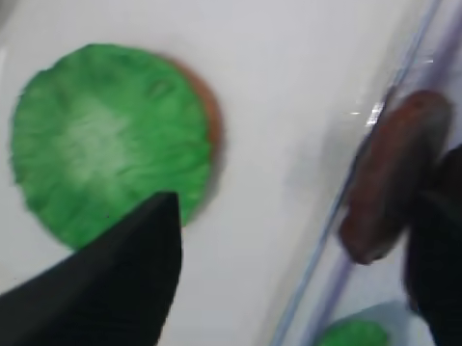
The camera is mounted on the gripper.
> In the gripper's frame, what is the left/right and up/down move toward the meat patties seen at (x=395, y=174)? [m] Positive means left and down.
(-0.045, 0.028)
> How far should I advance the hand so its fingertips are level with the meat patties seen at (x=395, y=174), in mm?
81
